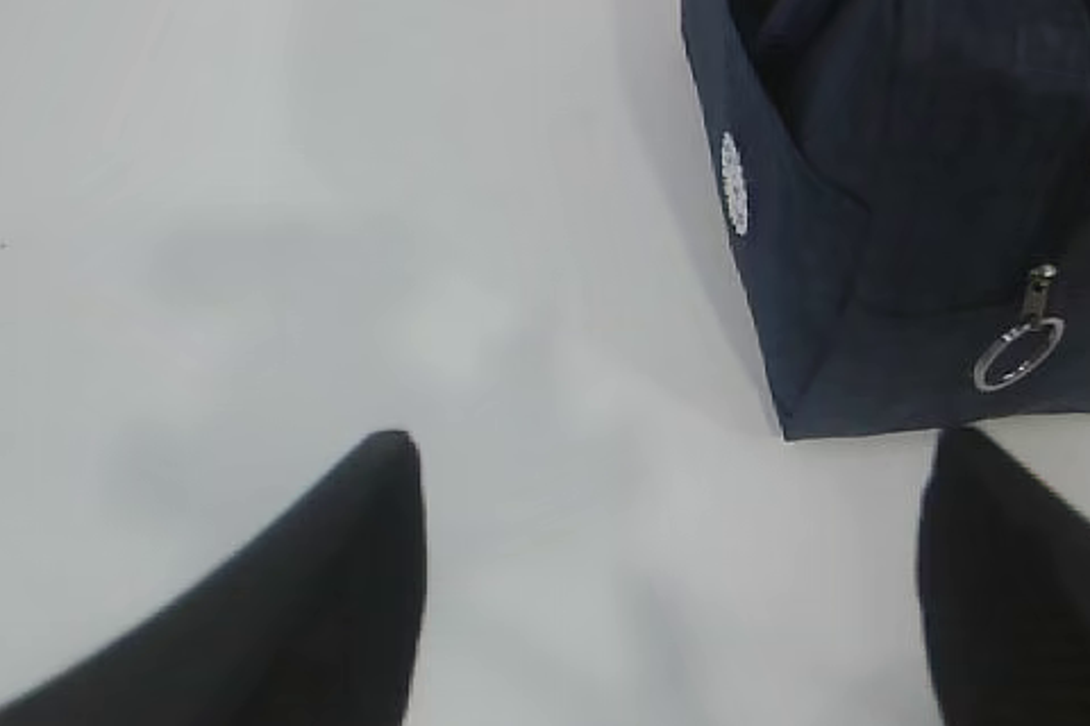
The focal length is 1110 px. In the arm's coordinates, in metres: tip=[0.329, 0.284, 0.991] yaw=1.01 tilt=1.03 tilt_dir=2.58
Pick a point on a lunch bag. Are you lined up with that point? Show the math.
Lunch bag: at (968, 44)
Going straight down, the gripper lands: below the image
Error right in the image ≈ 0.067 m
Error up in the image ≈ 0.132 m
Image right, in the arm's axes = (cos(yaw), sin(yaw)) = (cos(1.01), sin(1.01)) = (0.532, 0.847)
Image up, in the arm's axes = (-sin(yaw), cos(yaw)) = (-0.847, 0.532)
Move = error right × image right + error up × image up = 0.067 × (0.532, 0.847) + 0.132 × (-0.847, 0.532) = (-0.076, 0.127) m
New position = tip + move = (0.329, 0.284) + (-0.076, 0.127) = (0.253, 0.411) m
Distance to move = √((-0.076)² + 0.127²) = 0.148 m
Lined up (within 0.02 m)? 0.148 ≥ 0.02, so no
